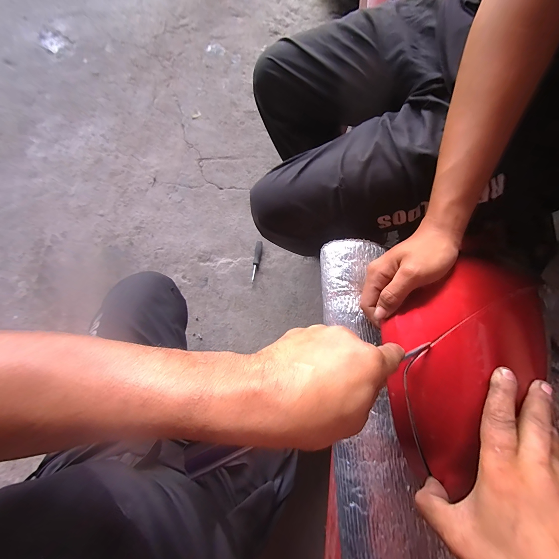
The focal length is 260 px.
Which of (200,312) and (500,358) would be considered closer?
(500,358)

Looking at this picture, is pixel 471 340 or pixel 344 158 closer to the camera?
pixel 471 340

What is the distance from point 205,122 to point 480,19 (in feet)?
3.252

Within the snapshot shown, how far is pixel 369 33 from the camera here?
0.422m

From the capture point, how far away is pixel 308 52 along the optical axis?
48.0cm

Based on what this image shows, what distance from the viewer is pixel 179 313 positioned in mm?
641

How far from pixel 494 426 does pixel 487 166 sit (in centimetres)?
25.1

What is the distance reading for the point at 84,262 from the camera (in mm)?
851

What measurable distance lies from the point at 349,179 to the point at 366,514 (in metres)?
0.402

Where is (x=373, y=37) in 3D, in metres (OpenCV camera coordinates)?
(0.151, -0.387, 0.417)

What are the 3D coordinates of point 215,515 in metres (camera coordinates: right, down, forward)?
(-0.086, 0.316, 0.348)

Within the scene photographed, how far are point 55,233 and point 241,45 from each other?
1120mm

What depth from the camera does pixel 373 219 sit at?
397mm

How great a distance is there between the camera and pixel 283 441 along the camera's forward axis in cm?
15.3

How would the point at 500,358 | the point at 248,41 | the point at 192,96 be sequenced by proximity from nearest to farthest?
the point at 500,358
the point at 192,96
the point at 248,41

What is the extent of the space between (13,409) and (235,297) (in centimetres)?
69.4

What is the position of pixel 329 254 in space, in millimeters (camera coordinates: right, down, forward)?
(72, -35, 372)

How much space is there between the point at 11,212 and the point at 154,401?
3.783ft

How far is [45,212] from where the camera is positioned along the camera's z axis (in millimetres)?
878

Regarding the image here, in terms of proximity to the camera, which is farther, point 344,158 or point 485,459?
point 344,158

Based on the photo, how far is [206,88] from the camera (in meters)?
1.078

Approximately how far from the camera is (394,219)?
1.299ft

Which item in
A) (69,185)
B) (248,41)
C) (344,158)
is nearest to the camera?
(344,158)
